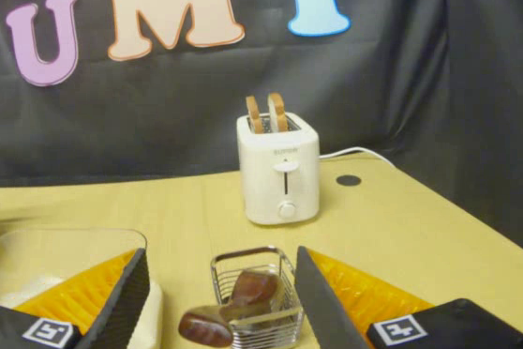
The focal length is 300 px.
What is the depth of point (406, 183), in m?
0.59
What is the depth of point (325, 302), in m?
0.10
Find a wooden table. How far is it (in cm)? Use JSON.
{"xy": [431, 239], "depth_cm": 37.3}
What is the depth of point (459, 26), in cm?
66.5
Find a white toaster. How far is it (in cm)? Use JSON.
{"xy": [278, 178], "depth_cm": 45.9}
